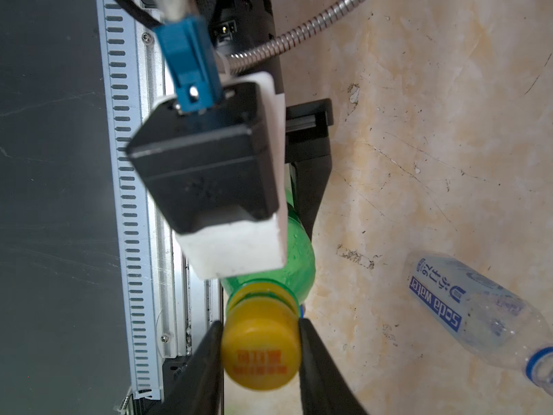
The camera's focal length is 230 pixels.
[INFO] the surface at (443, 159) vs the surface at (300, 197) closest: the surface at (300, 197)
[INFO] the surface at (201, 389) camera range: 2.5 inches
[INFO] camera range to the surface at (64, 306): 11.9 inches
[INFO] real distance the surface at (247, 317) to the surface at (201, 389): 0.9 inches
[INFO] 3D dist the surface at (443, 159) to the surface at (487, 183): 2.6 inches
